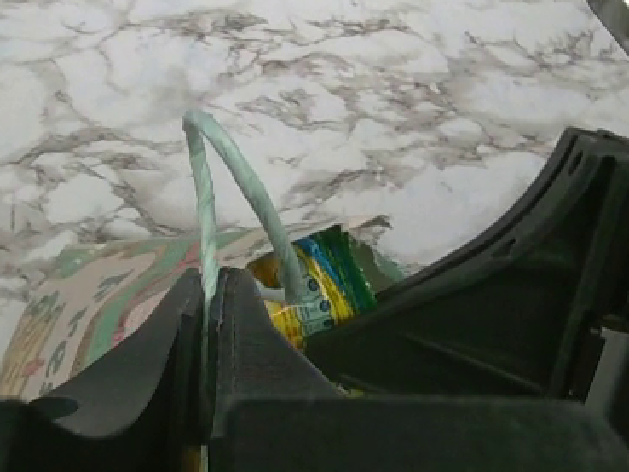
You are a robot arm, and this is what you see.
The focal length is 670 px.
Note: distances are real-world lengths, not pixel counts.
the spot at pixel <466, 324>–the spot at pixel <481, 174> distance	412 mm.
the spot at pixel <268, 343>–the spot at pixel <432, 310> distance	133 mm.
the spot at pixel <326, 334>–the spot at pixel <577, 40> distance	597 mm.
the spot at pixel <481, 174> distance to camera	613 mm.
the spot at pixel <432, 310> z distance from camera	224 mm.
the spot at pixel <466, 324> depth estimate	222 mm.
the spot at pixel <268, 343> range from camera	98 mm.
